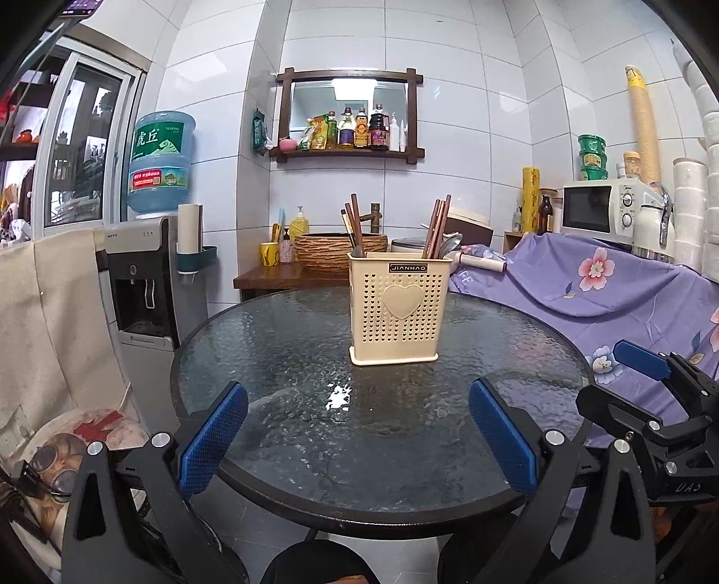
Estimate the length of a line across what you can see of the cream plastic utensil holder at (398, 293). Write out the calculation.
Physical span ≈ 13.4 cm
Edge pixels: (350, 309), (444, 308)
Span in pixels = √((444 - 350)² + (309 - 308)²) = 94 px
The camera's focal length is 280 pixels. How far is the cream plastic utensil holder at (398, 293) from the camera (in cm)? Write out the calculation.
Depth = focal length × physical span / span in pixels = 280 × 13.4 / 94 = 39.9 cm
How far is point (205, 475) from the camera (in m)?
0.07
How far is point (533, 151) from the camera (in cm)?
120.8
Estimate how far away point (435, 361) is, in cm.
40.8
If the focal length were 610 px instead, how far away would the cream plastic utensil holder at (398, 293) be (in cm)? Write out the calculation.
Depth = focal length × physical span / span in pixels = 610 × 13.4 / 94 = 87.0 cm
